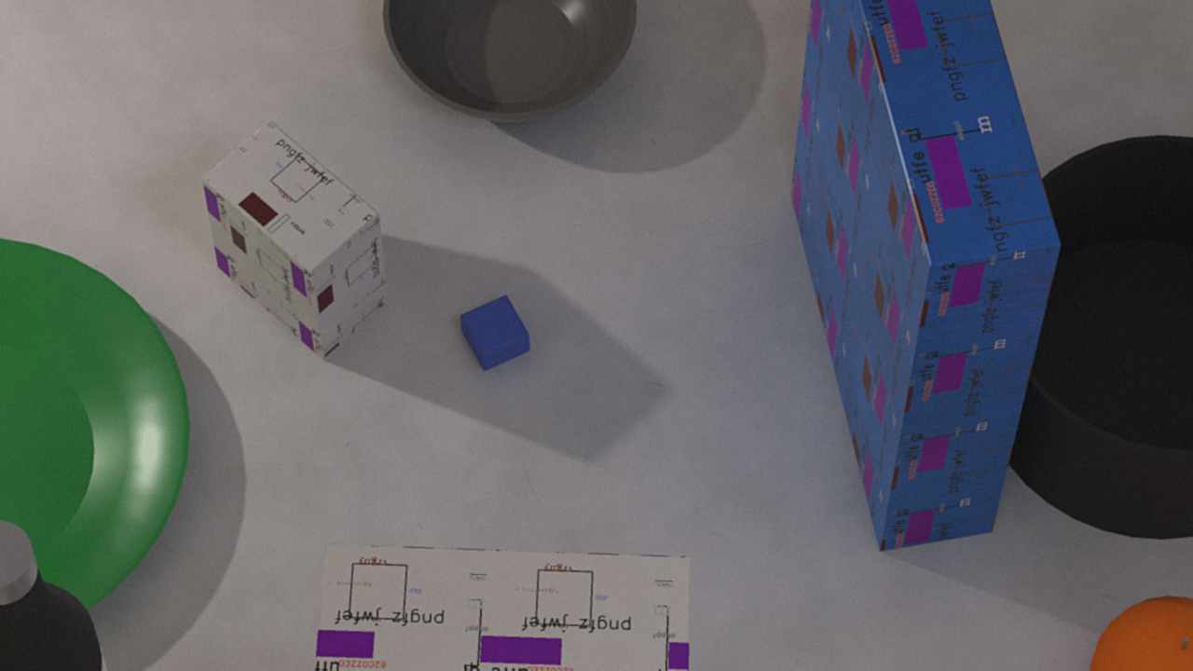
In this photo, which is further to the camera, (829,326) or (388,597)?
(829,326)

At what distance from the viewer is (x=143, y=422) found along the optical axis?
1.737 metres

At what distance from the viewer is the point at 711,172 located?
1.821 meters

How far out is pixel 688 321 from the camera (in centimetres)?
178.1

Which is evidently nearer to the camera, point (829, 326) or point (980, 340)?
point (980, 340)

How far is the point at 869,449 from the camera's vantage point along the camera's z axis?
170.3 centimetres

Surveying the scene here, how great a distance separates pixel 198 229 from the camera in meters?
1.804

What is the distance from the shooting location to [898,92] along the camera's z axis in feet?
4.972

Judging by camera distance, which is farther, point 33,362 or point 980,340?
point 33,362

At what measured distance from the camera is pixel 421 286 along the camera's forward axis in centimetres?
178.9

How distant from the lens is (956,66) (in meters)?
1.522

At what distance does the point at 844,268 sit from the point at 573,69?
22.7cm

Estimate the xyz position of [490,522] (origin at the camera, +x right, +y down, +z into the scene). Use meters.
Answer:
(-0.050, 0.089, 1.729)

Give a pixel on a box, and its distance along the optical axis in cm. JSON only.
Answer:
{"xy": [296, 239], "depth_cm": 170.1}

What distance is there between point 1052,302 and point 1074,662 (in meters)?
0.190

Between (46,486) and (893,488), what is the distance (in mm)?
405

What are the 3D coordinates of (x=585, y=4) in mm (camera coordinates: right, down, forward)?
(-5, -169, 1854)

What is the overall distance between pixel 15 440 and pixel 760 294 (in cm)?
37.0
